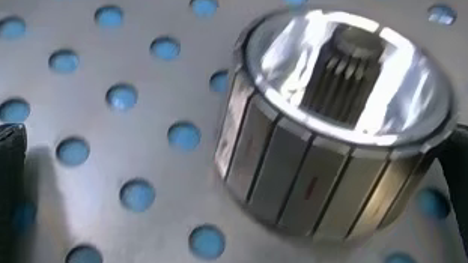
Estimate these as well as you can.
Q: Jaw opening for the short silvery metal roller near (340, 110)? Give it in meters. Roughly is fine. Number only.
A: 0.03
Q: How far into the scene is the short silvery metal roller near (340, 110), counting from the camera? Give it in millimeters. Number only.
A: 88
